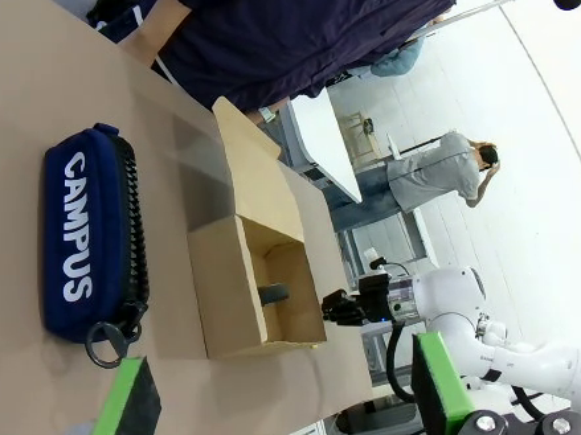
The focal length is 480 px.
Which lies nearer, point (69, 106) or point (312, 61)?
point (69, 106)

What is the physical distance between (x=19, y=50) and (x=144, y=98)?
0.792 feet

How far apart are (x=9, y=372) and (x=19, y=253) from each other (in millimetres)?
114

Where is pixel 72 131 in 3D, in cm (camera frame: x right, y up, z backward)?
(-25.7, 10.2, -52.0)

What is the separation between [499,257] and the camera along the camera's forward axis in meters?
4.057

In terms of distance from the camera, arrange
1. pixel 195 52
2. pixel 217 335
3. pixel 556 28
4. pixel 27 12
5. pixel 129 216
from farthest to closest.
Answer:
pixel 556 28, pixel 195 52, pixel 217 335, pixel 27 12, pixel 129 216

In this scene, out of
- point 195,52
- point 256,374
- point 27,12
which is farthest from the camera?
point 195,52

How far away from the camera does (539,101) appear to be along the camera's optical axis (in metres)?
4.259

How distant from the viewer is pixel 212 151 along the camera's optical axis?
841mm

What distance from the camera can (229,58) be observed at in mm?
834

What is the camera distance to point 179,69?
865 millimetres

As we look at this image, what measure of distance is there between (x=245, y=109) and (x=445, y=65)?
4517 millimetres

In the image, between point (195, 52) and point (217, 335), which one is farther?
point (195, 52)

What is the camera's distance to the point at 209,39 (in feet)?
2.648

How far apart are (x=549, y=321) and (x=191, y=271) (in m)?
3.951

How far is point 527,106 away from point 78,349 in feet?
15.842

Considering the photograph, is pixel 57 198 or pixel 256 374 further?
pixel 256 374

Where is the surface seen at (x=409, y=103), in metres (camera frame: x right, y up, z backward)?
(1.279, 1.215, -4.933)

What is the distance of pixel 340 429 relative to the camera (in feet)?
8.632

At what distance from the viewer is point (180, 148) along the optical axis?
743 mm

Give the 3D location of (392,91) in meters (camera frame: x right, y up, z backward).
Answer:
(1.125, 1.378, -5.071)

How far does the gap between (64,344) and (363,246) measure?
3891mm

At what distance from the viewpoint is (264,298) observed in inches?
28.72
